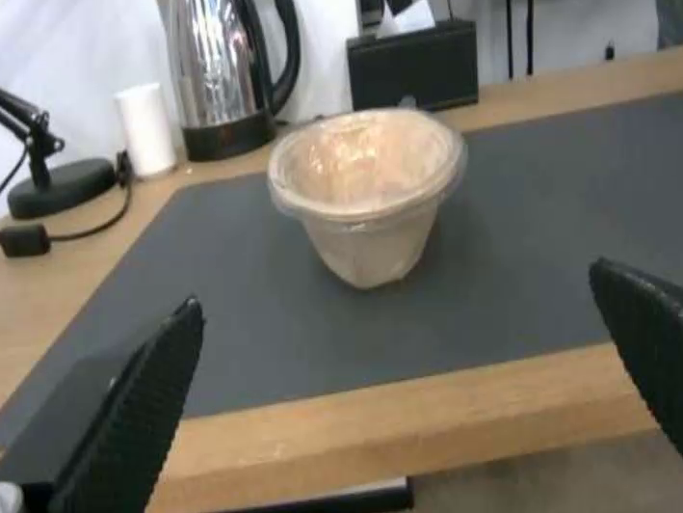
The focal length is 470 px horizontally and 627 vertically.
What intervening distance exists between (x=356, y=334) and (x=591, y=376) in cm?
13.5

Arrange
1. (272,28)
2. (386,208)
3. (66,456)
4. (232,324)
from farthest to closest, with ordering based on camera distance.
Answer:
(272,28)
(232,324)
(386,208)
(66,456)

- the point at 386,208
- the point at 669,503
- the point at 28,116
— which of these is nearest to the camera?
the point at 386,208

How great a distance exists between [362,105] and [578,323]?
0.511 metres

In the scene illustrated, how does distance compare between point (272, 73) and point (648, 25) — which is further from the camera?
point (648, 25)

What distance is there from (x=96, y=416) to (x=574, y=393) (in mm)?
214

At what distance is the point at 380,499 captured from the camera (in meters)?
1.204

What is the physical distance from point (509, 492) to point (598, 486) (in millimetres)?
223

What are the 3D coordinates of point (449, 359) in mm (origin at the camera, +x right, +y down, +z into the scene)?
(61, 44, 264)

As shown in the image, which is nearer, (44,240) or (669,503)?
(44,240)

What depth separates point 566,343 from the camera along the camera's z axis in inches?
10.05

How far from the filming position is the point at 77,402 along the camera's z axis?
0.079 m

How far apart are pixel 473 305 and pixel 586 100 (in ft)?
1.519

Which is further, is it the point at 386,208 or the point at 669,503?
the point at 669,503

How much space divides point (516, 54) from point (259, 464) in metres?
2.809

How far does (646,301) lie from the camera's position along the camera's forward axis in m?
0.098

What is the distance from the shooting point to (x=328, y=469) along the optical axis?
230 millimetres

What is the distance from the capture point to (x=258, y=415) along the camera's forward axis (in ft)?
0.848

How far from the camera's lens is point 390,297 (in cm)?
32.7

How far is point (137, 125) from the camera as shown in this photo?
68.7cm

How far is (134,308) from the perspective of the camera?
0.391 meters

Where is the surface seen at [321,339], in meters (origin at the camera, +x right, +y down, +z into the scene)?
(-0.013, 0.040, 0.304)

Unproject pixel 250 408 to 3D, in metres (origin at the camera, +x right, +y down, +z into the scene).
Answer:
(-0.050, 0.064, 0.264)
